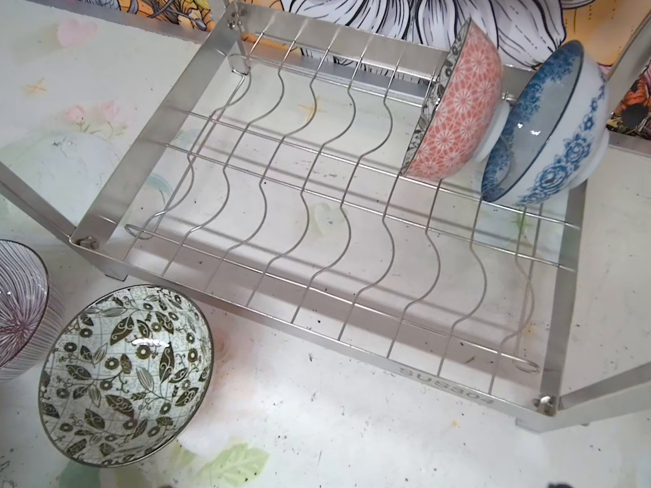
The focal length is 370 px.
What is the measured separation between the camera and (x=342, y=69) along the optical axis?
0.43 metres

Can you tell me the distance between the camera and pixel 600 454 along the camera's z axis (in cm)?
24.6

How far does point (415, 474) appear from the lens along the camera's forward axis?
256 mm

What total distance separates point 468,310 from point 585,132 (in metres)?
0.15

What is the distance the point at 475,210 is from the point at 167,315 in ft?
0.95

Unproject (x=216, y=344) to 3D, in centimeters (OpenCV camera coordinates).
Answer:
(-9.2, 8.3, 32.3)

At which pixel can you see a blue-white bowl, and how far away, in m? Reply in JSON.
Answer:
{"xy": [554, 134], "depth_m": 0.237}

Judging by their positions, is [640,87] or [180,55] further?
[180,55]

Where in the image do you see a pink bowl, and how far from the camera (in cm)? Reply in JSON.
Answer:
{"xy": [459, 111], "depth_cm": 26.3}

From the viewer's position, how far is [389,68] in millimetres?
398

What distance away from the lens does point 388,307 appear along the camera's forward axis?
32.1 centimetres

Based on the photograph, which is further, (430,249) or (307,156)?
(307,156)

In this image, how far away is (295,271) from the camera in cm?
34.7

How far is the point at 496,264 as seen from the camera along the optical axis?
1.078 feet

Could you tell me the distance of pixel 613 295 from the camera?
30.3 centimetres

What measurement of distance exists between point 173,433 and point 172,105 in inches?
10.63

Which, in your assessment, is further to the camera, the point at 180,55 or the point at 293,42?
the point at 180,55

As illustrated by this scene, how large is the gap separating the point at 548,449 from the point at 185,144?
44.2 cm

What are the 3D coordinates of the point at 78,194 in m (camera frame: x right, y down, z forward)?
(-0.249, -0.043, 0.417)
